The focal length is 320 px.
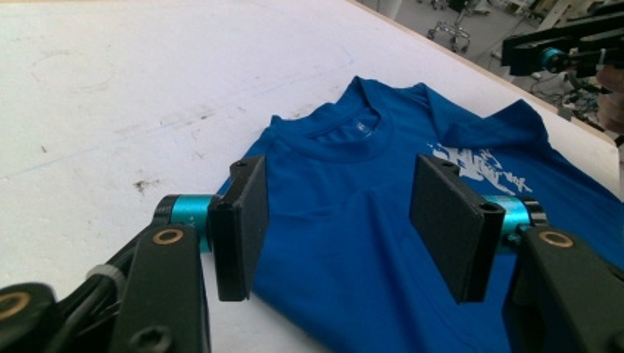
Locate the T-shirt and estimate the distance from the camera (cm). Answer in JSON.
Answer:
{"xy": [353, 221], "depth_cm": 19.9}

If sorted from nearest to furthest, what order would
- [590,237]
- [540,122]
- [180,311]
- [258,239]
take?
[180,311] < [258,239] < [590,237] < [540,122]

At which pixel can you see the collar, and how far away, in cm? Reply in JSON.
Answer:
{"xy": [353, 133], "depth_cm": 26.2}

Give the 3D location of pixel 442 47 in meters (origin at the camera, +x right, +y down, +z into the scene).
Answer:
(0.217, -0.215, 0.530)

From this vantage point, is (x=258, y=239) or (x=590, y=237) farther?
(x=590, y=237)

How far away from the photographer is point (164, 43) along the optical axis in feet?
0.967

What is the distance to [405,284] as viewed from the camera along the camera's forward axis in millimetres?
171

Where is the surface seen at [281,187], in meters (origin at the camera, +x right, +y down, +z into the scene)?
(-0.019, 0.007, 0.203)

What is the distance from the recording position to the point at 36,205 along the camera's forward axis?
15.5cm

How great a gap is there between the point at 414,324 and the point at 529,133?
0.260 m

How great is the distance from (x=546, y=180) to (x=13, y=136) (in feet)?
1.327

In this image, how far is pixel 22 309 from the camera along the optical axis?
0.052 meters

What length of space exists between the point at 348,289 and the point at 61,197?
0.500ft

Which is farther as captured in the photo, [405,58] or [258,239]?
[405,58]

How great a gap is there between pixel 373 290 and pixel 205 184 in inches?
4.45

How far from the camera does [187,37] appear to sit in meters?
0.316

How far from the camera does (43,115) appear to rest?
196 mm

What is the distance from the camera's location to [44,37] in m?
0.253

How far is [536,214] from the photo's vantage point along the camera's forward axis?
8.0 cm
